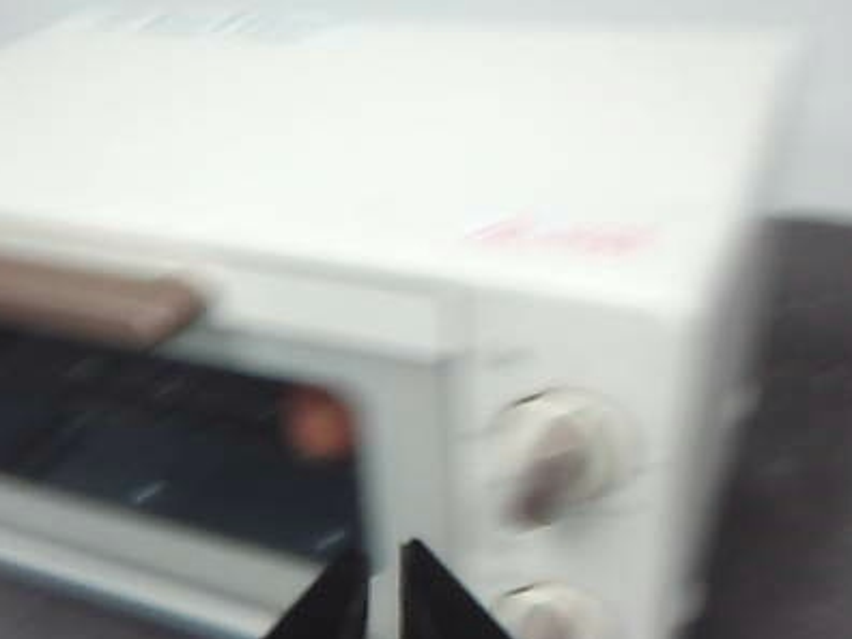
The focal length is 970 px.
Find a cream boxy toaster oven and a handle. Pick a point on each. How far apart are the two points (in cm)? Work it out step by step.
Cream boxy toaster oven: pixel (173, 310), depth ≈ 28.6 cm
Handle: pixel (57, 300), depth ≈ 29.0 cm
Gap across the image ≈ 3.5 cm
Depth gap = 29.0 - 28.6 = 0.4 cm
Distance = √(gap across the image² + depth gap²) = √(3.5² + 0.4²) = 3.5 cm
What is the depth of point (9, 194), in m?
0.33
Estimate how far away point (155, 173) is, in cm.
32.9
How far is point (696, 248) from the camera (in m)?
0.26
